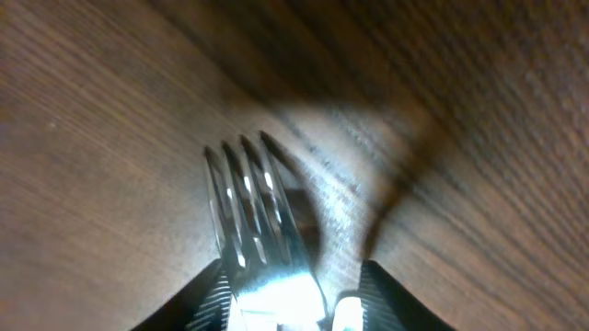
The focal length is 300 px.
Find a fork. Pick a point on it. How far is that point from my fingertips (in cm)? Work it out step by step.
Where the fingertips would meet: at (291, 274), depth ~ 9.5 cm
Fork: at (264, 257), depth ~ 9.1 cm
Ahead = object depth - fingertip depth = 9.1 - 9.5 = -0.4 cm
Right of the fingertips ~ -0.8 cm
Down from the fingertips ~ -0.6 cm
Total distance = sqrt(ahead**2 + right**2 + down**2) = sqrt((-0.4)**2 + (-0.8)**2 + (-0.6)**2) = 1.1 cm
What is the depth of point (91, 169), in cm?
9.1
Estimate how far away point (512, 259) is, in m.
0.10
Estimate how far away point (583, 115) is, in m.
0.07
